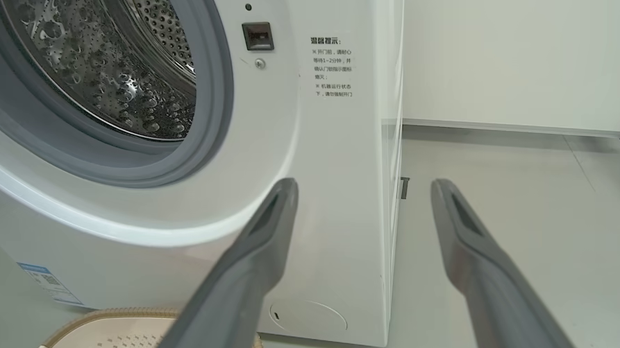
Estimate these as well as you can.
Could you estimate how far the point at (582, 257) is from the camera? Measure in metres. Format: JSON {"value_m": 0.556}
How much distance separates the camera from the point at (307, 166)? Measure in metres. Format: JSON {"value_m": 0.288}
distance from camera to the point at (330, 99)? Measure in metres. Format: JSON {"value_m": 0.244}
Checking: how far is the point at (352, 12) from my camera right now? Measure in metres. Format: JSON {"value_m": 0.204}
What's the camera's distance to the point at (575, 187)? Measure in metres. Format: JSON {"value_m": 0.687}
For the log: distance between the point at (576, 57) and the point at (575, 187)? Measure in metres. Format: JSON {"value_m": 0.280}
